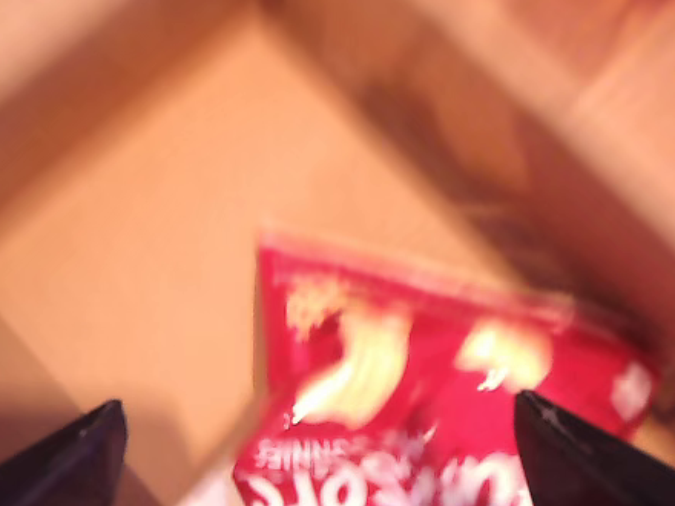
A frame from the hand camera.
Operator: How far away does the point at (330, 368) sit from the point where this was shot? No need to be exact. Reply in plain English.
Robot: The point at (330, 368) sits about 160 millimetres away.
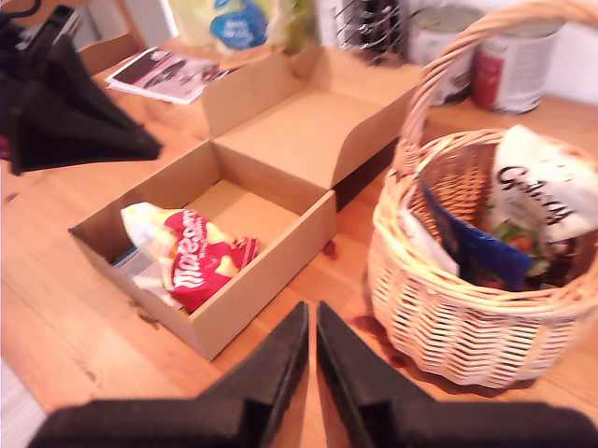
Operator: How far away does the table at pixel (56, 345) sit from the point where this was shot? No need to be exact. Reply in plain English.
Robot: The table at pixel (56, 345) sits about 424 millimetres away.
